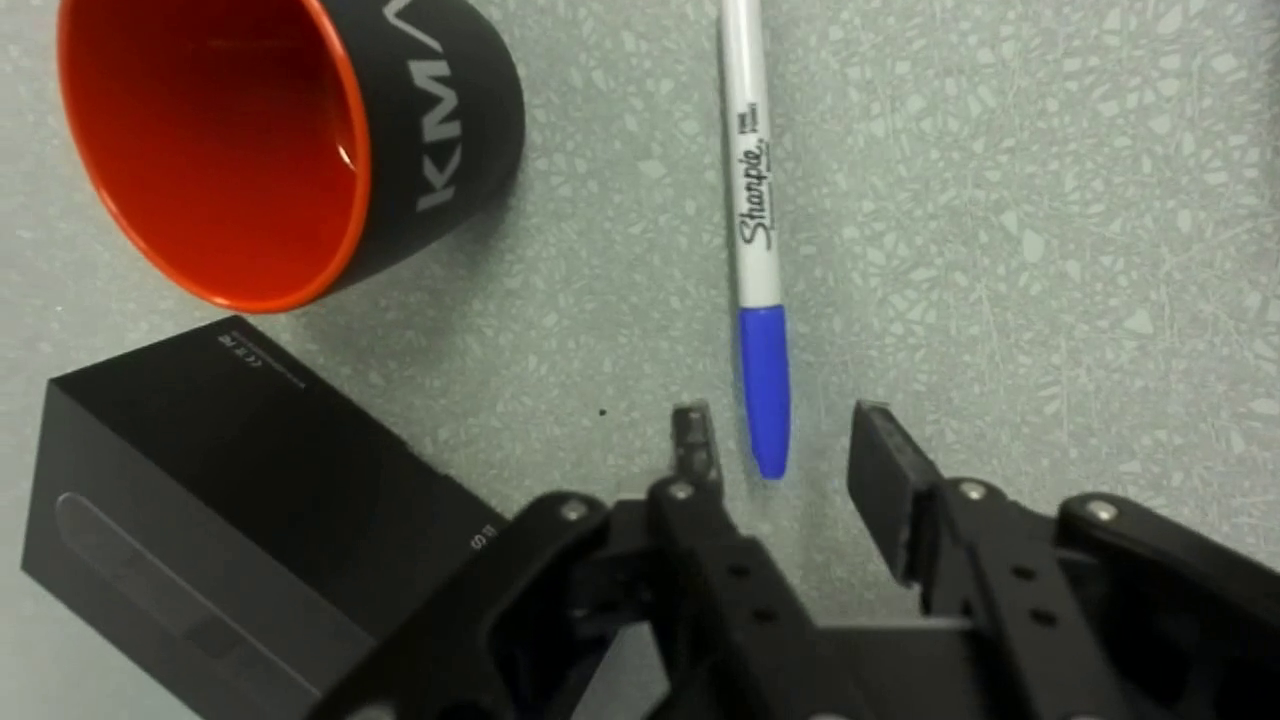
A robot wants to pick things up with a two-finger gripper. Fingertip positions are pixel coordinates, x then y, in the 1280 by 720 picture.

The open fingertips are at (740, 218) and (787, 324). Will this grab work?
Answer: No

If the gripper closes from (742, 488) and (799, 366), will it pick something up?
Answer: No

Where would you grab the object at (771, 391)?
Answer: [[706, 279], [824, 272]]

